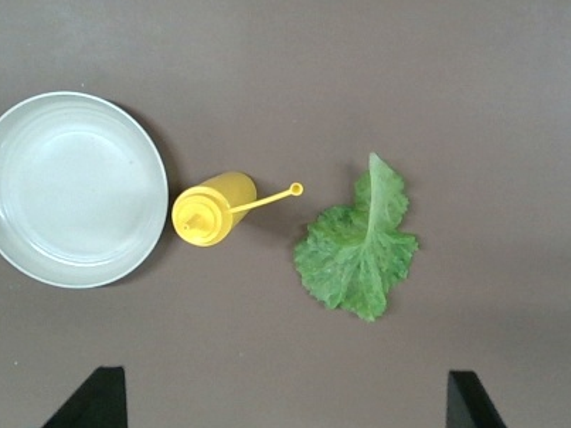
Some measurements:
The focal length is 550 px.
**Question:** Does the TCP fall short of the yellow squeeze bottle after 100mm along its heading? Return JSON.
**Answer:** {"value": true}

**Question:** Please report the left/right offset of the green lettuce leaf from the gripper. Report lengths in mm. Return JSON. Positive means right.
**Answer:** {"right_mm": 41}

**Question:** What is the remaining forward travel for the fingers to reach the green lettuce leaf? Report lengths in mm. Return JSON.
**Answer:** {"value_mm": 376}

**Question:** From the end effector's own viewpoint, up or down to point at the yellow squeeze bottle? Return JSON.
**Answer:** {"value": "up"}

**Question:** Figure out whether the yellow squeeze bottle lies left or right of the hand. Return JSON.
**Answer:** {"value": "left"}

